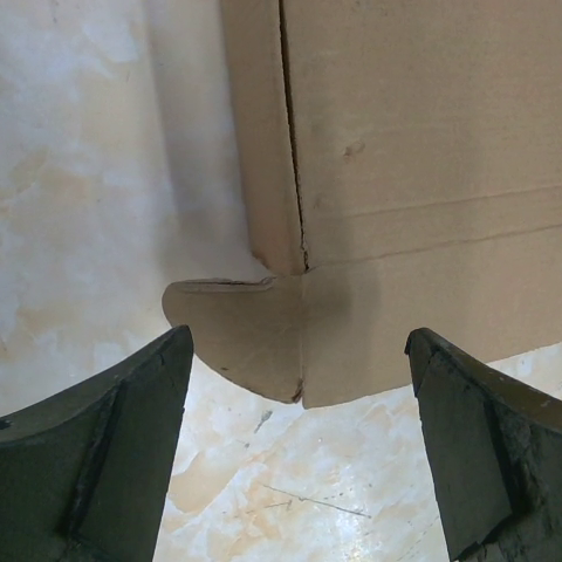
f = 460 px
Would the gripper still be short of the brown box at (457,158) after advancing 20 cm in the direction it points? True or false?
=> False.
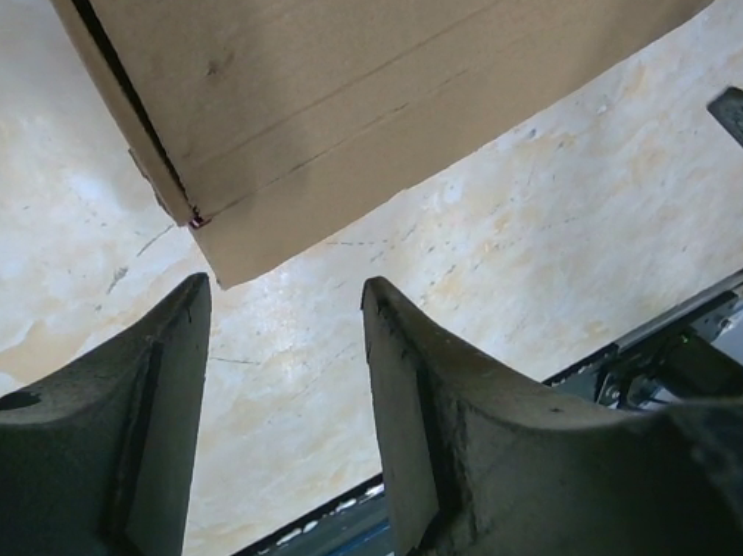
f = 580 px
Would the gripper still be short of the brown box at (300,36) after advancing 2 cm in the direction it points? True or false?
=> True.
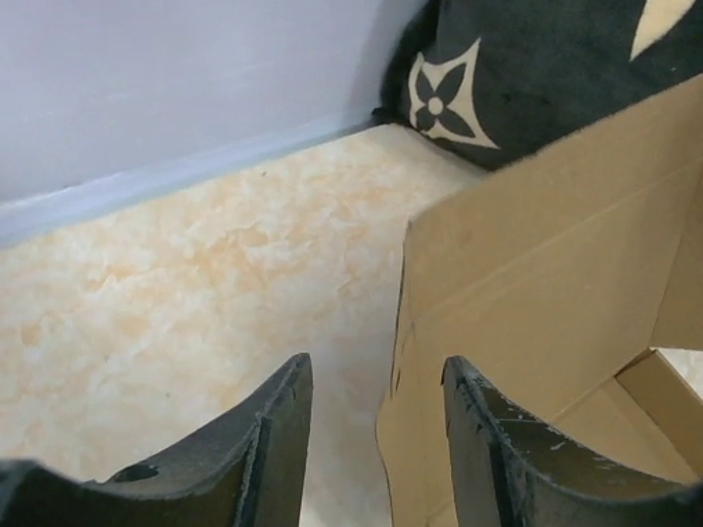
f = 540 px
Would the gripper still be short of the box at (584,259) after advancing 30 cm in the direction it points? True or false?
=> False.
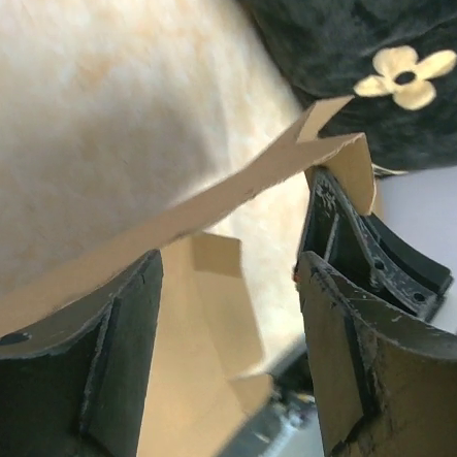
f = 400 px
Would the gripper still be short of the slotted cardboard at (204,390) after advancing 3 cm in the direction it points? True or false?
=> True.
